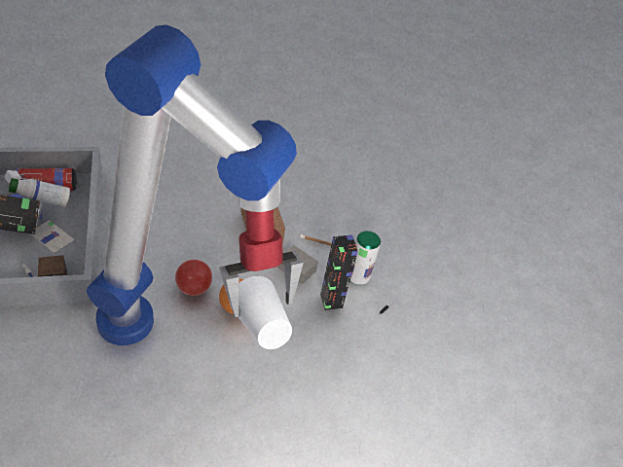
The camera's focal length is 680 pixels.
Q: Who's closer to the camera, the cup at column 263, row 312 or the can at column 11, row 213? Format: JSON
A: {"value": "cup"}
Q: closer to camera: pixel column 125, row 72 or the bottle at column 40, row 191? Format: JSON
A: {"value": "pixel column 125, row 72"}
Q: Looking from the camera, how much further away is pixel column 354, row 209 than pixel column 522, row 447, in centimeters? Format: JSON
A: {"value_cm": 38}
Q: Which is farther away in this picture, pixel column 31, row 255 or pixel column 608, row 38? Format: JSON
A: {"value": "pixel column 608, row 38"}
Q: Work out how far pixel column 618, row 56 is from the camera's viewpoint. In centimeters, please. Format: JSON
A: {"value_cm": 239}
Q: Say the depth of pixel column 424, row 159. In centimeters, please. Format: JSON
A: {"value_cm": 187}
